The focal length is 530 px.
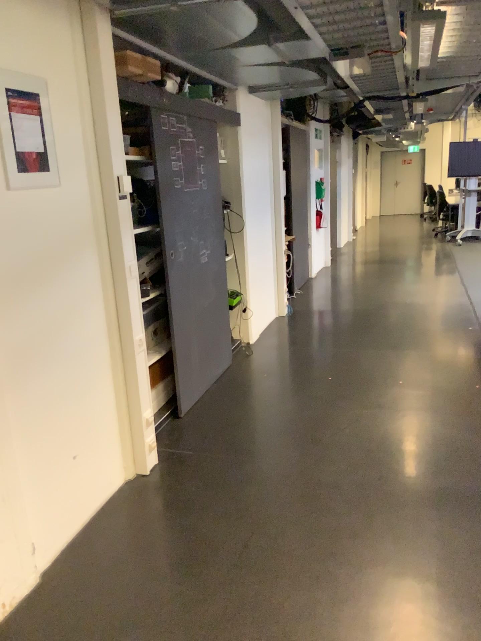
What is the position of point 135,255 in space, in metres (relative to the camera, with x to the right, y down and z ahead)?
(-0.67, -0.40, 3.34)

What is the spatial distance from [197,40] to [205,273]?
157 centimetres

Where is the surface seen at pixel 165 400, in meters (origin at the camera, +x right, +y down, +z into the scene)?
(-0.48, 0.52, 3.35)

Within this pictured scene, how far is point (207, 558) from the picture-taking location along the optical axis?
7.06ft

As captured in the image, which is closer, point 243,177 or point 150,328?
point 150,328

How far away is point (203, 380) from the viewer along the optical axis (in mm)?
3867

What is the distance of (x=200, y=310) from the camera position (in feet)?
12.4

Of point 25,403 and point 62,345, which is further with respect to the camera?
point 62,345

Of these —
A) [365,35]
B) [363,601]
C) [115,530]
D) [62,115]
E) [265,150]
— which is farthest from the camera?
[265,150]

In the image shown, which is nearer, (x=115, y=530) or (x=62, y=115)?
(x=62, y=115)

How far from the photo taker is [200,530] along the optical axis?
2.32m

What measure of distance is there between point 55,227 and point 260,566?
159cm

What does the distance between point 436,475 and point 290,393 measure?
1.29 m

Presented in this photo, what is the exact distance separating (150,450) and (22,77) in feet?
6.06

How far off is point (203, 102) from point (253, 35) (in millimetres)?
1033

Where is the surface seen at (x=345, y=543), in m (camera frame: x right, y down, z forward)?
(0.43, 0.93, 2.19)

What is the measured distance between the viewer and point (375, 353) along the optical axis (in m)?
4.44

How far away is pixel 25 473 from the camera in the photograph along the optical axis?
2.02m

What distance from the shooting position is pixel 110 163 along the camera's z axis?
8.04 feet

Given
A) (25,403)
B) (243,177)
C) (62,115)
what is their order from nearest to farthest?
1. (25,403)
2. (62,115)
3. (243,177)

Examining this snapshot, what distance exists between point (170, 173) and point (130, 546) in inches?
83.3

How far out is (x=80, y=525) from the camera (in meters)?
2.38

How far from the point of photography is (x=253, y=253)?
191 inches
